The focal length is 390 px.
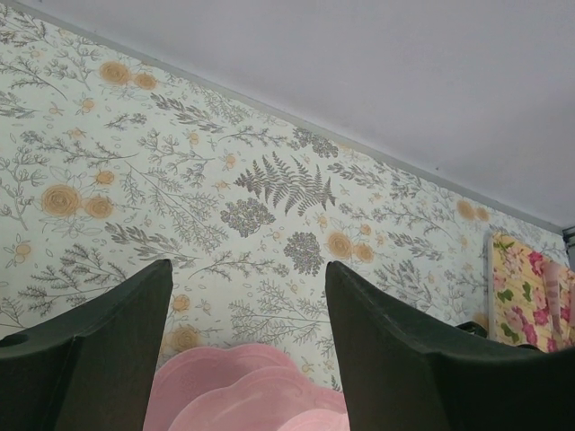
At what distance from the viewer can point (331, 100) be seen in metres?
0.591

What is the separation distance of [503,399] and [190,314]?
0.400m

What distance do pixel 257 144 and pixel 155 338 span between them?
18.13 inches

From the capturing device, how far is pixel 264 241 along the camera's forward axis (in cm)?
49.8

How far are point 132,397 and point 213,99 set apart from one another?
51.4 centimetres

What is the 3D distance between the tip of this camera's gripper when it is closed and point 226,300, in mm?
310

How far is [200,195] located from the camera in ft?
1.589

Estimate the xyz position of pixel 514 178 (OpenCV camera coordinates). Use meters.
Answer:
(0.399, -0.066, 0.714)

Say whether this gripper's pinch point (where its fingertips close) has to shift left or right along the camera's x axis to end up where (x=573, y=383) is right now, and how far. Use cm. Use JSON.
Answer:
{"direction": "right", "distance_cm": 4.5}

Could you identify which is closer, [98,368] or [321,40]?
[98,368]

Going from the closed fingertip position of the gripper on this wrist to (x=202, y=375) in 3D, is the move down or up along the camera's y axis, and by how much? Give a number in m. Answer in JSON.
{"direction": "down", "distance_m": 0.145}

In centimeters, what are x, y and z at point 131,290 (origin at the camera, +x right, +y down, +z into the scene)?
(-4.3, 2.1, 10.4)

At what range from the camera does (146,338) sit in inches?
4.41

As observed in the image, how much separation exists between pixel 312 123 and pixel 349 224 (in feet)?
0.578

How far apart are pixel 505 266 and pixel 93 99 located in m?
0.691

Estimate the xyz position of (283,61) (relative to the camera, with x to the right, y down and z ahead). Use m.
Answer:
(-0.007, -0.214, 0.538)

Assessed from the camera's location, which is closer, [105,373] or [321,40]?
[105,373]

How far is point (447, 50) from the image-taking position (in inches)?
19.85

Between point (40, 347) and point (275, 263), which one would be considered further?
point (275, 263)

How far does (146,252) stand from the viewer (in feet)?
1.392

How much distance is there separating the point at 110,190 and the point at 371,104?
1.293 feet

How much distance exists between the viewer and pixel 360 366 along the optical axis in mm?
105

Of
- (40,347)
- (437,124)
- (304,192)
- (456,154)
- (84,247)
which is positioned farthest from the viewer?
(456,154)

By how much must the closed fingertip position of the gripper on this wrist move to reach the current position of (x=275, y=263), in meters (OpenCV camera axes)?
(-0.001, 0.041, 0.344)

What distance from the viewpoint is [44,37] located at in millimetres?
477

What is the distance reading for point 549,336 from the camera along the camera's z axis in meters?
0.655

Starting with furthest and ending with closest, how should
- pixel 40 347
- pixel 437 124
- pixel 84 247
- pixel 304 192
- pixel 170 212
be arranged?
1. pixel 437 124
2. pixel 304 192
3. pixel 170 212
4. pixel 84 247
5. pixel 40 347
